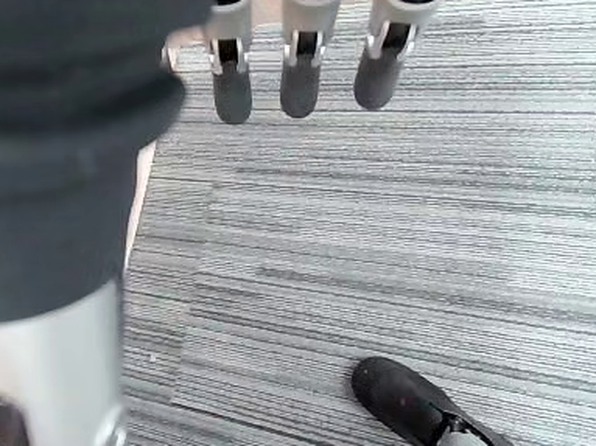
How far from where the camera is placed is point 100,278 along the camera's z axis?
0.064 metres

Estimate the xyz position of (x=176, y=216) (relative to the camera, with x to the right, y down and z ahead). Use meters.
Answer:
(-0.169, -0.009, 0.671)

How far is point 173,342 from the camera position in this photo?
0.616m

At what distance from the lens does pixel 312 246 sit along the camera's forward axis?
625 mm

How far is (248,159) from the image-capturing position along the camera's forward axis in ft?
2.220

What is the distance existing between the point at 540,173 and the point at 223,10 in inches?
21.78

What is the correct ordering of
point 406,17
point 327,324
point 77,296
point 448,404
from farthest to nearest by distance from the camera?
point 327,324
point 448,404
point 406,17
point 77,296

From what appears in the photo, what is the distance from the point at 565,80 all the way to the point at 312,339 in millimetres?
416

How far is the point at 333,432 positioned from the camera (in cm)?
55.8

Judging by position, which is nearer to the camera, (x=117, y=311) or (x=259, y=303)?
(x=117, y=311)

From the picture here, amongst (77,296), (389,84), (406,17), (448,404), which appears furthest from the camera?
(448,404)

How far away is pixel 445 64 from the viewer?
26.36 inches

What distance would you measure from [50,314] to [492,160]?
62.3cm

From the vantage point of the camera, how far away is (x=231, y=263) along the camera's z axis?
636mm

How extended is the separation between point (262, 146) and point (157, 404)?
369 millimetres

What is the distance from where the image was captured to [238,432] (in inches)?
22.52

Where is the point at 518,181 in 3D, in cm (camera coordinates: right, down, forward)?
(24.2, -4.6, 61.3)

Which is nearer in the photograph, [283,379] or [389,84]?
[389,84]

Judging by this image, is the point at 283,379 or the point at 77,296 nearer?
the point at 77,296

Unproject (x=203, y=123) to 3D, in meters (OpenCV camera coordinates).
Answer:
(-0.138, -0.145, 0.709)

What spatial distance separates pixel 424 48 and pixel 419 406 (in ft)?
1.442

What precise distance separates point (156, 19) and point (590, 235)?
2.031 feet

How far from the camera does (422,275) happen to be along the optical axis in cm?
59.7
